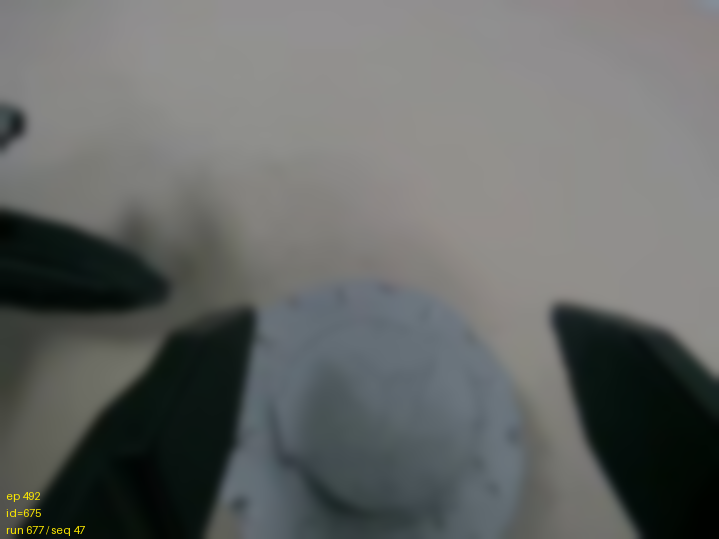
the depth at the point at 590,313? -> 8.9 cm
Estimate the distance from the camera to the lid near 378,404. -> 11.6 cm
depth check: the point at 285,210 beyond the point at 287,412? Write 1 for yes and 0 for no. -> 1
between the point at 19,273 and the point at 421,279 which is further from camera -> the point at 421,279
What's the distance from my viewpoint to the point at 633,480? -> 7.2 cm
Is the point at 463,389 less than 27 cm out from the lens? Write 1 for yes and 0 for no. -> 1
